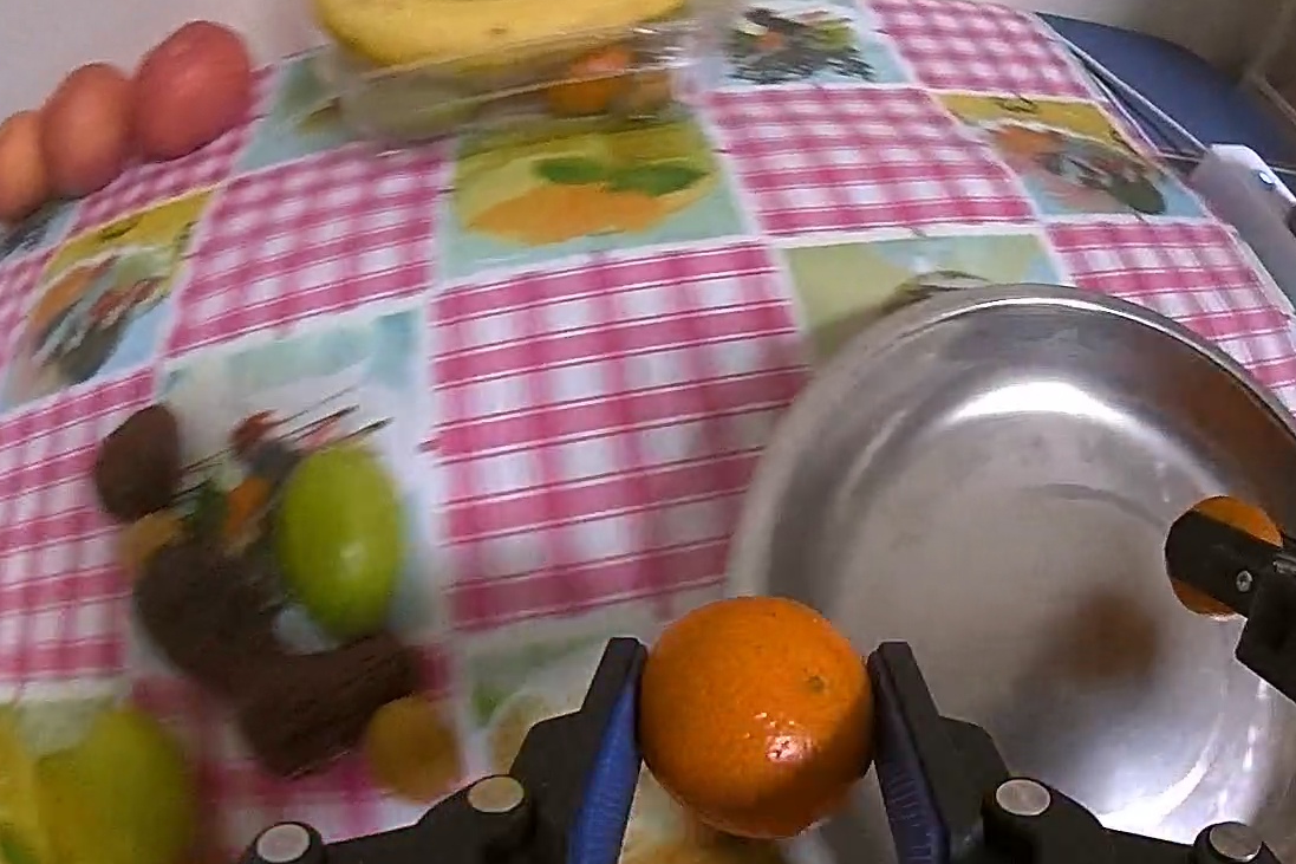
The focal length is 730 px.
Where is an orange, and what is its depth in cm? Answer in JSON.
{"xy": [753, 694], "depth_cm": 10.0}
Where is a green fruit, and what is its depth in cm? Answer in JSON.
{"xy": [339, 512], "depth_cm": 16.9}
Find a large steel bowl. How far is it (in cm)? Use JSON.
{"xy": [976, 485], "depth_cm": 22.7}
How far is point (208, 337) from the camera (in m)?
0.22
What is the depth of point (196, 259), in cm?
24.3
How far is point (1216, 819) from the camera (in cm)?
17.6
